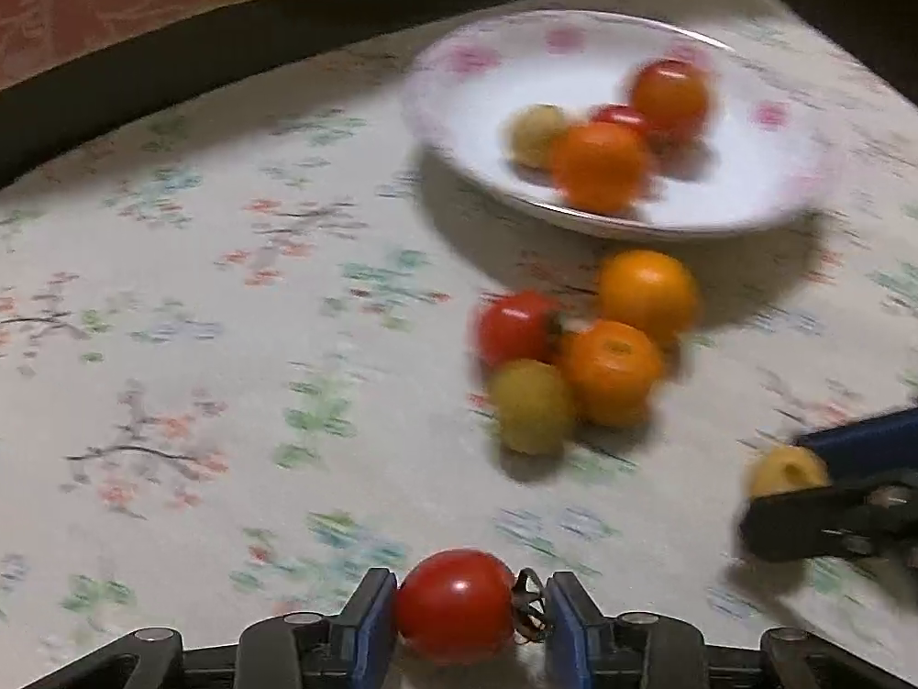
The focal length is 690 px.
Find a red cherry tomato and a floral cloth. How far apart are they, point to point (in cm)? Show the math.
Red cherry tomato: pixel (455, 602), depth ≈ 14.5 cm
Floral cloth: pixel (180, 383), depth ≈ 21.4 cm
Gap across the image ≈ 10.8 cm
Depth gap = 21.4 - 14.5 = 6.9 cm
Straight-line distance = √(gap across the image² + depth gap²) = √(10.8² + 6.9²) = 12.8 cm
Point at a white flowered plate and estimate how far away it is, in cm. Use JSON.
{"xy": [755, 167], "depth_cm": 27.3}
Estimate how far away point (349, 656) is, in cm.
10.9
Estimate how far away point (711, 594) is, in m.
0.180
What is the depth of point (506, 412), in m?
0.191
